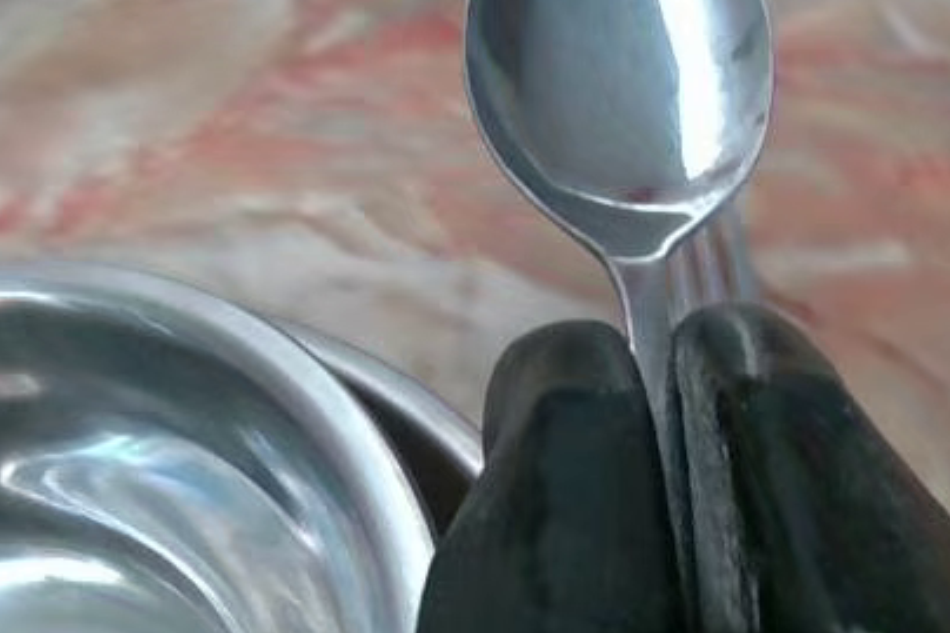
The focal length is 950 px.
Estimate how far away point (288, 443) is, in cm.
12.3
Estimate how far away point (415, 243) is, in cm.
22.4
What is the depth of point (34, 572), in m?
0.15
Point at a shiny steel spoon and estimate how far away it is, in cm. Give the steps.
Pixel: (617, 45)
Edge pixels: (520, 187), (770, 26)
Apparent size = √((770 - 520)² + (187 - 26)²) = 297 px
Real size ≈ 4.1 cm
Depth = focal length · real size / apparent size = 950 · 4.1 / 297 = 13.1 cm
